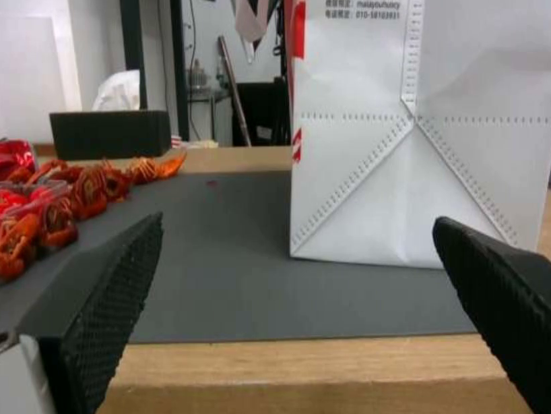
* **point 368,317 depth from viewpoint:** 22.6 cm
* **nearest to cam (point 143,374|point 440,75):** point 143,374
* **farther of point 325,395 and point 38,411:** point 325,395
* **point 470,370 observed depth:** 18.3 cm
